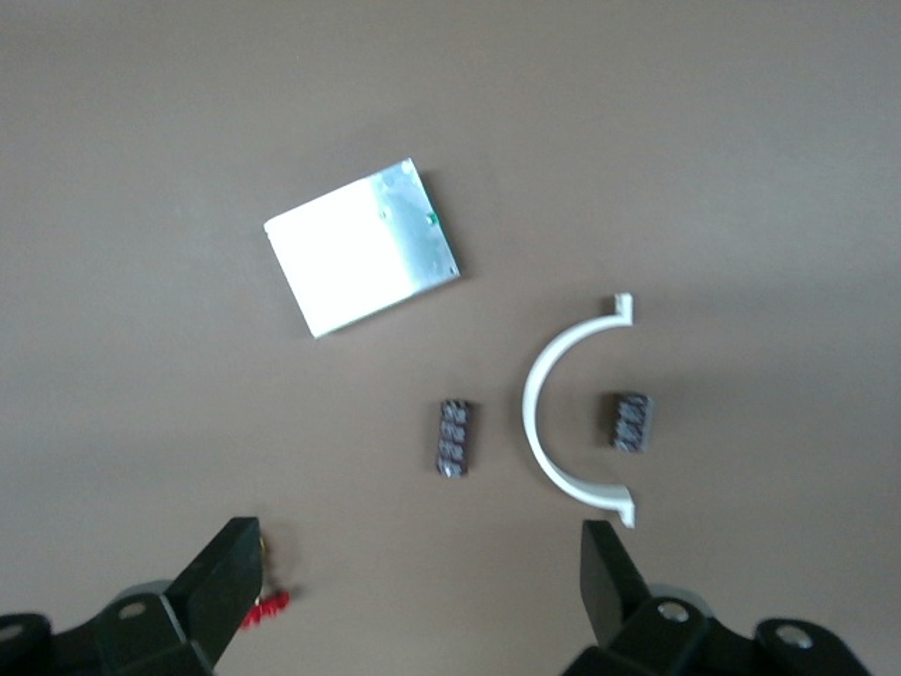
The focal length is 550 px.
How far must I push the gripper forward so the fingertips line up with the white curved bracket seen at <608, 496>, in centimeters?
30.2 cm more.
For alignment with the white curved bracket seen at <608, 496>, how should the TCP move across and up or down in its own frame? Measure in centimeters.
To center the white curved bracket seen at <608, 496> on the tool axis, the gripper moves 14.4 cm right and 9.7 cm down.
